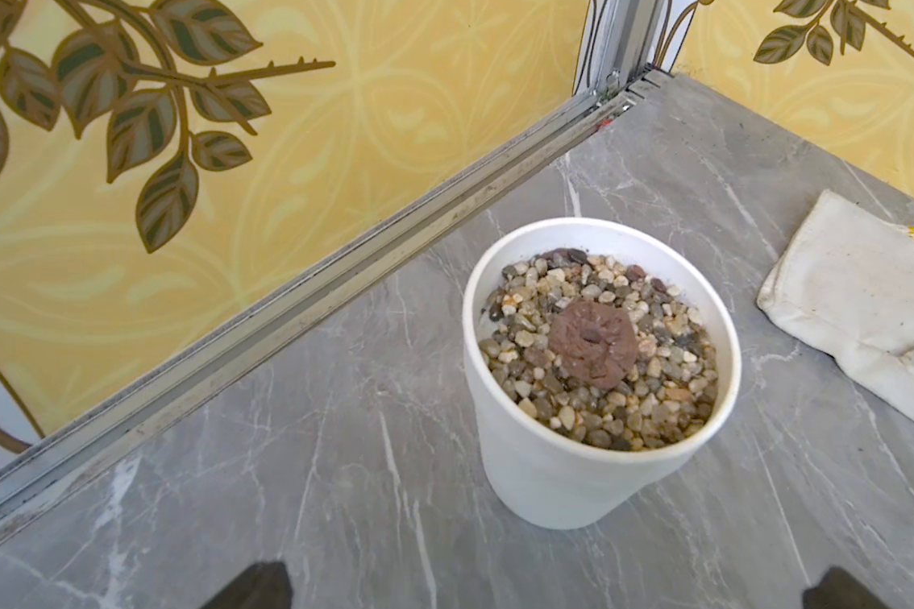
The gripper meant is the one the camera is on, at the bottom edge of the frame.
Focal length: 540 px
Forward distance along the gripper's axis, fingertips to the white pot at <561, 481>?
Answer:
5.9 cm
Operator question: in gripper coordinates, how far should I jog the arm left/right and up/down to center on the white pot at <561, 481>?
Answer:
right 0.8 cm and down 3.4 cm
